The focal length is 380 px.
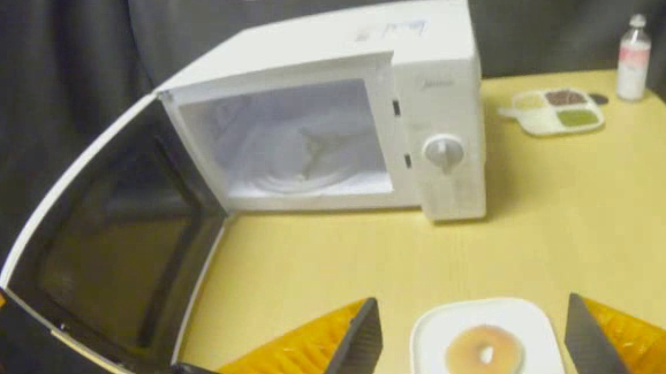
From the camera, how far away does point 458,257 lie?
41.5 centimetres

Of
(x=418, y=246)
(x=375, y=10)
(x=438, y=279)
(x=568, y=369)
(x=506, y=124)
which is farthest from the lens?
(x=506, y=124)

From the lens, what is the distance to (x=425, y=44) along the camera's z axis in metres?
0.337

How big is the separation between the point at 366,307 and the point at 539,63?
778mm

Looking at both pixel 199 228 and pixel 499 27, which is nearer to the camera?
pixel 199 228

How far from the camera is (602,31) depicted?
560mm

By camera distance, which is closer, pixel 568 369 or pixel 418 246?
pixel 568 369

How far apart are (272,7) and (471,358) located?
2.777 feet

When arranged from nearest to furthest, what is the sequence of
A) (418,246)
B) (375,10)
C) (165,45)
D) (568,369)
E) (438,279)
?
1. (568,369)
2. (438,279)
3. (418,246)
4. (375,10)
5. (165,45)

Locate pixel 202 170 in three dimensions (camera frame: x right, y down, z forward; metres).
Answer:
(-0.204, -0.022, 0.539)

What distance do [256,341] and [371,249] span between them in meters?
0.207

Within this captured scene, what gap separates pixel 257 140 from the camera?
2.255ft

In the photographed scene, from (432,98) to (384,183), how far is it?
188 millimetres

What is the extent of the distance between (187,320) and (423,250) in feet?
1.175

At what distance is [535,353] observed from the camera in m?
0.279

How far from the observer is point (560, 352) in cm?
26.9

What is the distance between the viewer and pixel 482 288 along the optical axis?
36.9 cm

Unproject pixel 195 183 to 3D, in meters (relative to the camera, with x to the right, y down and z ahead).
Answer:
(-0.213, 0.000, 0.532)

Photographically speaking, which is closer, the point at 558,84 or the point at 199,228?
the point at 199,228

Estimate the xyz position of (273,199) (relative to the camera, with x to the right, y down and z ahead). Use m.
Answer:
(-0.094, 0.023, 0.570)

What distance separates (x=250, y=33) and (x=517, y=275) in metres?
0.632

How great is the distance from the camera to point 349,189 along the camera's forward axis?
0.518 metres

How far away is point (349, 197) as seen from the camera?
51.8cm
